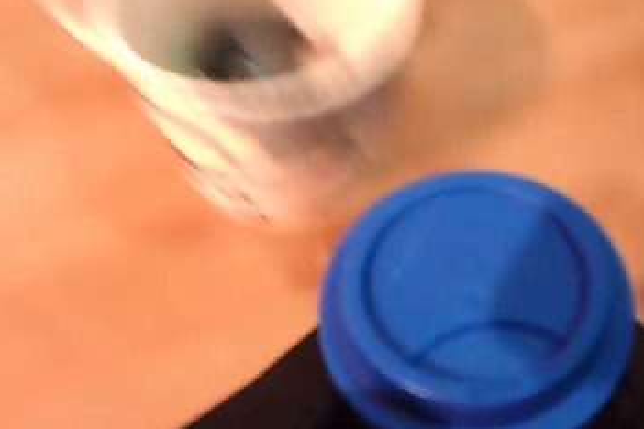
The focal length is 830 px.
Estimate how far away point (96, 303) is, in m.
0.250
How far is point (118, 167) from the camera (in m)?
0.274
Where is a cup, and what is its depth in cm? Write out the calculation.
Position in the image: (477, 312)
Endpoints: (370, 211), (584, 425)
Apparent span = √((584 − 370)² + (425 − 211)²) = 303 px
Real span ≈ 3.4 cm
Distance = focal length × real span ÷ apparent span = 830 × 3.4 ÷ 303 = 9.3 cm
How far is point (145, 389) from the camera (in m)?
0.239
